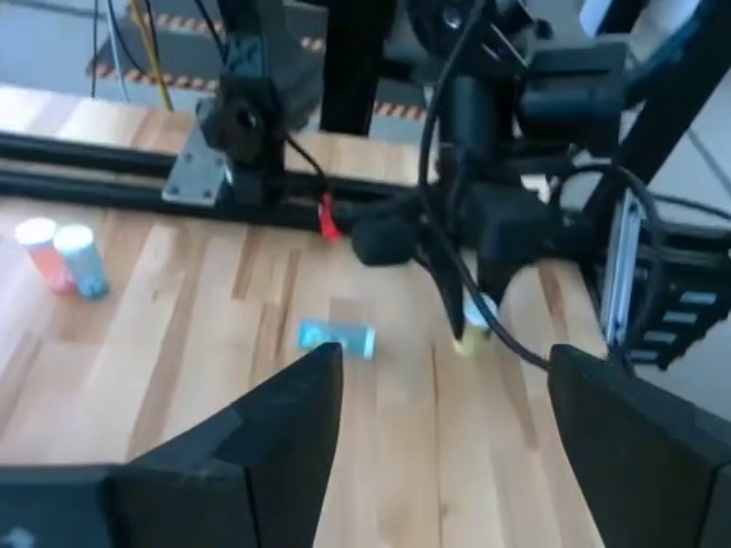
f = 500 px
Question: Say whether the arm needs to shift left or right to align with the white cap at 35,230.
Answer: For the white cap at 35,230, it's left.

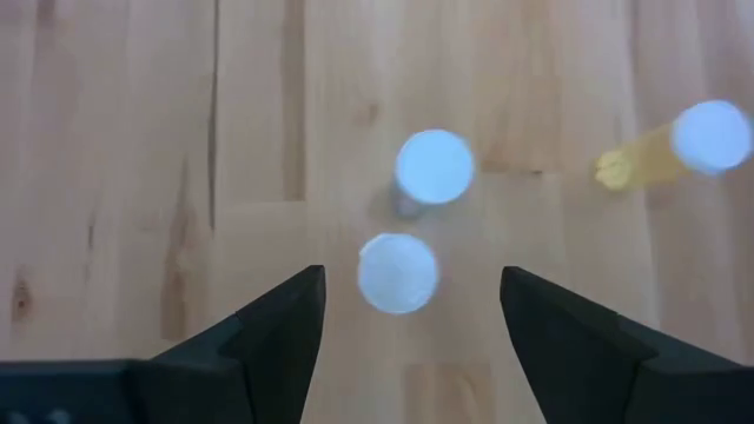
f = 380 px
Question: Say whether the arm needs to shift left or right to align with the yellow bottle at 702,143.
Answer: For the yellow bottle at 702,143, it's right.

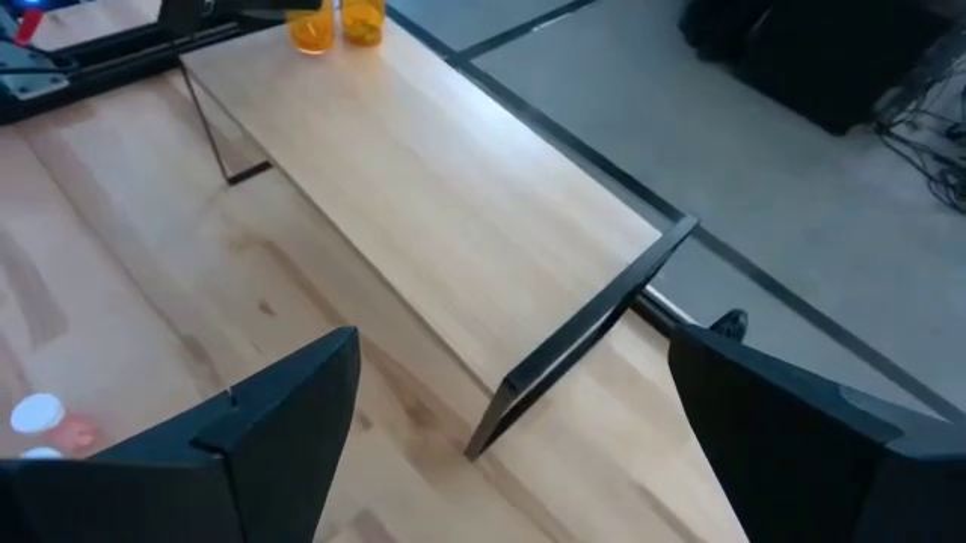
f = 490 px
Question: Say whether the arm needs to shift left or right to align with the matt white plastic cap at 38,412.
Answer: For the matt white plastic cap at 38,412, it's left.

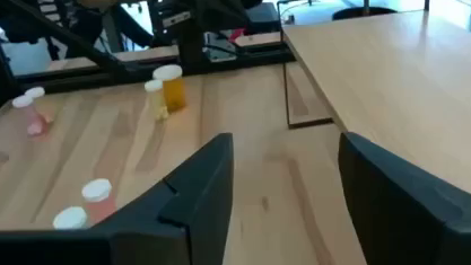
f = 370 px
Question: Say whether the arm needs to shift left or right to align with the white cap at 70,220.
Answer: For the white cap at 70,220, it's left.

